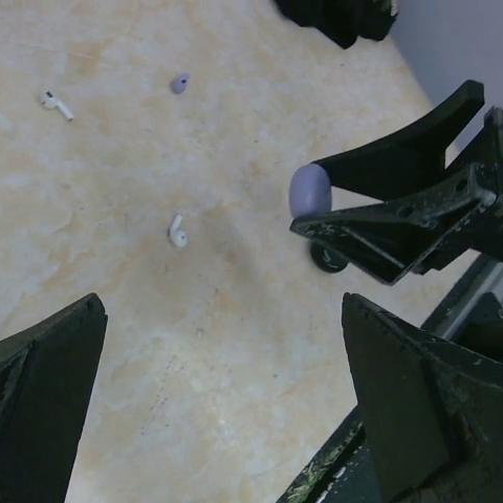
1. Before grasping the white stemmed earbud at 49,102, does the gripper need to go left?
yes
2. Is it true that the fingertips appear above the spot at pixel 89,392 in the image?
yes
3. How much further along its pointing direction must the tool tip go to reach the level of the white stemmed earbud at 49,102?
250 mm
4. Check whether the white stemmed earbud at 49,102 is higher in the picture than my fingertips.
yes
